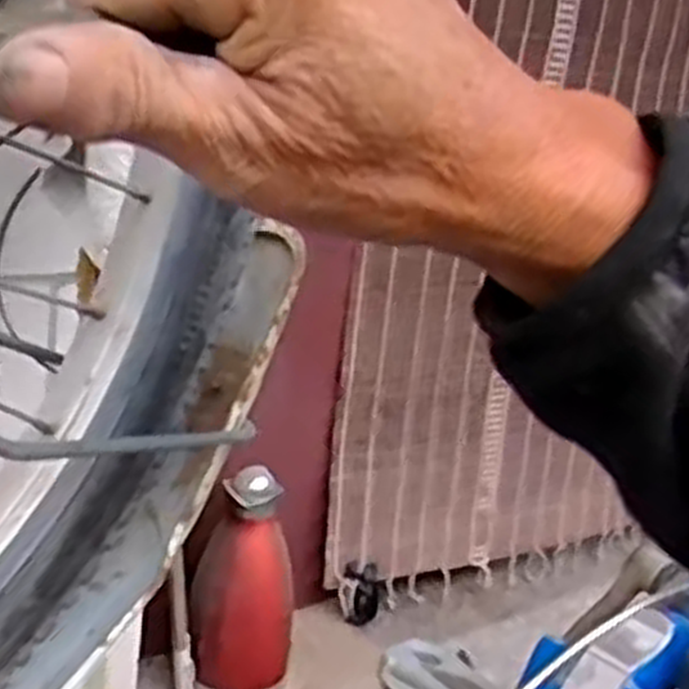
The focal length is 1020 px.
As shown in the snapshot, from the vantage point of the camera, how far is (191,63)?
0.212 metres

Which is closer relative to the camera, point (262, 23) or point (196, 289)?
point (262, 23)

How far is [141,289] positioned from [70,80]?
15.4 centimetres

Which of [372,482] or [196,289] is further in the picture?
[372,482]

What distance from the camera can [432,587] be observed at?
5.159ft

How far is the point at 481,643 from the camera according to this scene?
1480mm

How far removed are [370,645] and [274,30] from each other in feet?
4.420

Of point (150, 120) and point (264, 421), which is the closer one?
point (150, 120)

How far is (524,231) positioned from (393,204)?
0.105 ft

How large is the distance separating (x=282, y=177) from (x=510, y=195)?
52mm

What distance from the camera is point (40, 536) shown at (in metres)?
0.333

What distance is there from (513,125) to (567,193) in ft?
0.064

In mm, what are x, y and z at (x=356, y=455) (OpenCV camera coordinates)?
(16, 158, 1457)

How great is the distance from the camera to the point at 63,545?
1.113 feet

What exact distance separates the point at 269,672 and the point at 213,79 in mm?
1175

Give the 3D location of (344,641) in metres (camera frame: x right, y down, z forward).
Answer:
(0.000, 0.419, 1.431)

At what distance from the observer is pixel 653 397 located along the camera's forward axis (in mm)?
243

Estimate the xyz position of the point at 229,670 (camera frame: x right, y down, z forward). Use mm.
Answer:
(-144, 408, 1264)

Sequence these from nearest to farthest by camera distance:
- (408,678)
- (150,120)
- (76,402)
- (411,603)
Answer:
(150,120) → (76,402) → (408,678) → (411,603)

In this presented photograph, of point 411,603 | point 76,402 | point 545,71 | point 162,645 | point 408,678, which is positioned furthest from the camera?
point 411,603

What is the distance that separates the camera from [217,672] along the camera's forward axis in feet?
4.140

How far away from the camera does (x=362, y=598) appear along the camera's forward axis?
1.478 metres

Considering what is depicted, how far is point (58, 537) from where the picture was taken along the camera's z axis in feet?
1.108
